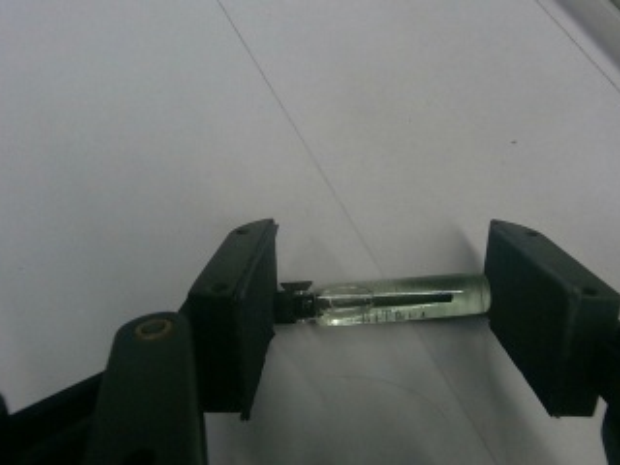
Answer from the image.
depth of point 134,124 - 13 centimetres
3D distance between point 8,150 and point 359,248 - 11 centimetres
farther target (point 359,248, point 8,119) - point 8,119
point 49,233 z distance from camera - 12 centimetres
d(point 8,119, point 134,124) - 4 centimetres
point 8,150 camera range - 13 centimetres
